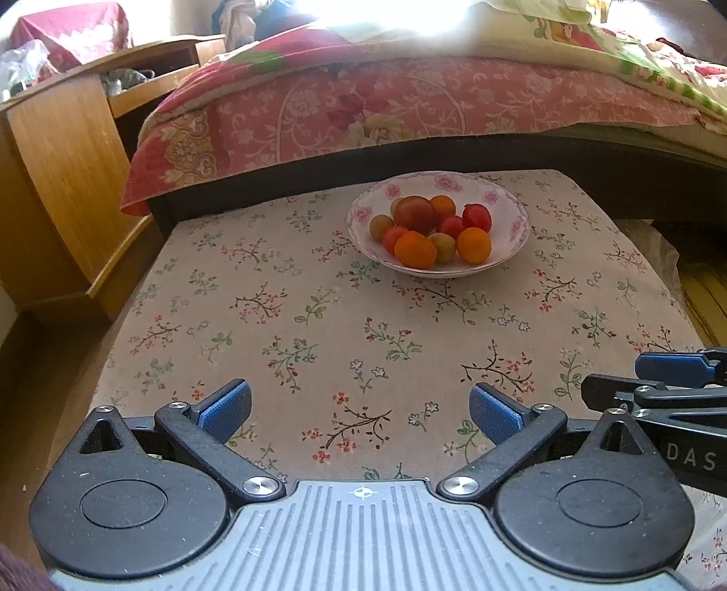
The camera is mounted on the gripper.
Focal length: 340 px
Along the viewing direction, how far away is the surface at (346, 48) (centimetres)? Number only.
32.6
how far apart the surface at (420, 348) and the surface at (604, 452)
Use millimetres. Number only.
200
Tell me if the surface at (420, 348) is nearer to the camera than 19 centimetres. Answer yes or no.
no
